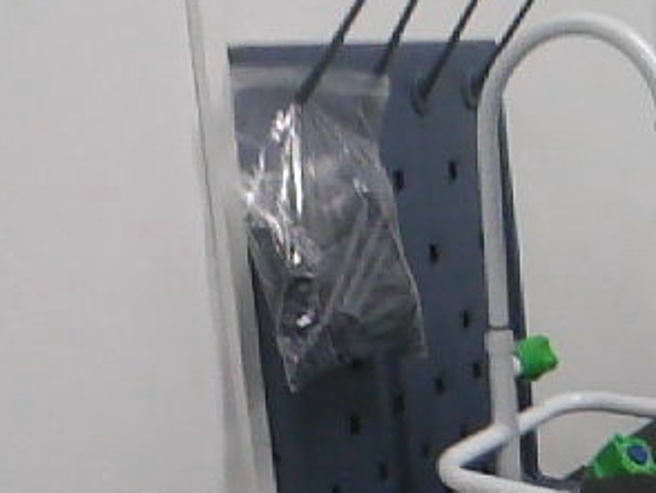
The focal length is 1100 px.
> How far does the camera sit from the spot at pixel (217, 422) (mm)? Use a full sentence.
Measured from the camera, the spot at pixel (217, 422) is 950 mm away.
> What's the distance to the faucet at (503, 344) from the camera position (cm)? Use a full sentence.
Along the camera's viewing axis, the faucet at (503, 344) is 98.0 cm out.
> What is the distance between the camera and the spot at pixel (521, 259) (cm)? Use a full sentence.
The distance between the lens and the spot at pixel (521, 259) is 130.4 cm.
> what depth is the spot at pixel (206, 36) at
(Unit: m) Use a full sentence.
The range from the camera to the spot at pixel (206, 36) is 0.923 m.
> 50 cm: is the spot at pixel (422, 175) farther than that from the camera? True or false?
True.
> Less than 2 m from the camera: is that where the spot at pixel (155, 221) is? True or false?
True.
